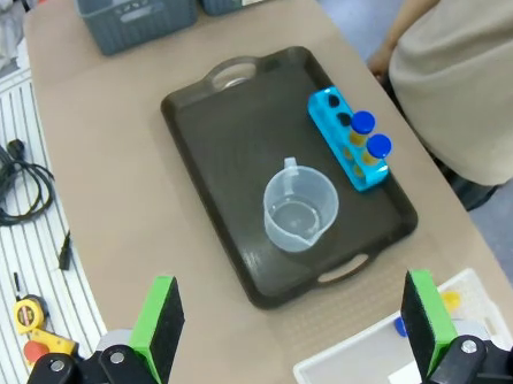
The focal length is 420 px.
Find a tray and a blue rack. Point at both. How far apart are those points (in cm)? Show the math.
Tray: pixel (235, 122), depth ~ 69.5 cm
Blue rack: pixel (329, 110), depth ~ 64.9 cm
Gap in the image plane ~ 15.4 cm
Depth gap = 69.5 - 64.9 = 4.6 cm
Straight-line distance = sqrt(gap in the image plane**2 + depth gap**2) = sqrt(15.4**2 + 4.6**2) = 16.1 cm
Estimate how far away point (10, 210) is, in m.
0.739
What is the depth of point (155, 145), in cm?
67.3
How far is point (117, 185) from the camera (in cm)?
64.1
